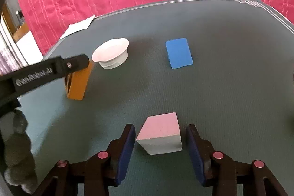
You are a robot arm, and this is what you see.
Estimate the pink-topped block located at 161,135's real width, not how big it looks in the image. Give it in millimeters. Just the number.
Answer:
35
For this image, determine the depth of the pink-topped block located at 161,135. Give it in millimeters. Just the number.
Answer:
106
